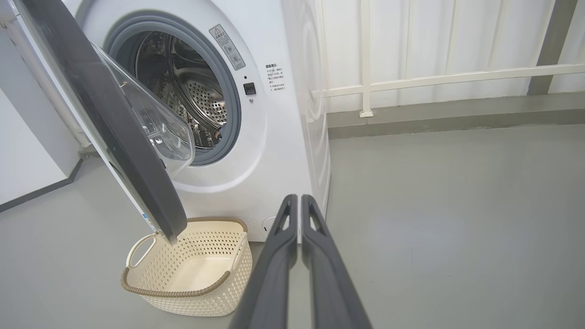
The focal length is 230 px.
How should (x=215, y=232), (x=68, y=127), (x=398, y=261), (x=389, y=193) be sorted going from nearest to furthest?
(x=398, y=261) < (x=215, y=232) < (x=389, y=193) < (x=68, y=127)

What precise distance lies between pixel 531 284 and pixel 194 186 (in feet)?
2.530

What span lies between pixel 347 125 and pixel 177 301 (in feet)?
2.935

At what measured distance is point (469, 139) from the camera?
918 mm

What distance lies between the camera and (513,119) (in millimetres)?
906

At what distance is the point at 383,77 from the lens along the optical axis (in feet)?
3.395

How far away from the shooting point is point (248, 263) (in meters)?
0.545

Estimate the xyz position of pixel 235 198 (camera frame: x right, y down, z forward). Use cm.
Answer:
(-14.0, 8.8, 55.9)

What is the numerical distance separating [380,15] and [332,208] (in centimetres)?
81.4

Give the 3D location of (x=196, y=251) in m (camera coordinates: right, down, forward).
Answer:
(-0.274, 0.256, 0.644)

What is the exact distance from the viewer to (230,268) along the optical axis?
45.0cm

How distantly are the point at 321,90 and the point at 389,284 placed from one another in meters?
0.535

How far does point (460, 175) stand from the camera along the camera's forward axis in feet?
2.427

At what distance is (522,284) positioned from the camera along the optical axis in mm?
418

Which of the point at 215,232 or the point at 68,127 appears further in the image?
the point at 68,127

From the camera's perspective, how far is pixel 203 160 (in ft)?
1.793

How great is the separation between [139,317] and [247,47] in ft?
2.169

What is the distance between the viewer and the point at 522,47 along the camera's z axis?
34.22 inches

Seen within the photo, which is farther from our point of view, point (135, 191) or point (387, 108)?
point (387, 108)

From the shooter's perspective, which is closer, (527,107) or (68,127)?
(527,107)

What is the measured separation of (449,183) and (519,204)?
0.583 ft

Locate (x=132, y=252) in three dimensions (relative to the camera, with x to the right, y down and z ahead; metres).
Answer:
(-0.380, 0.215, 0.528)

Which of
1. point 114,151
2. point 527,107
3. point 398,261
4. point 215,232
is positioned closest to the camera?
point 114,151
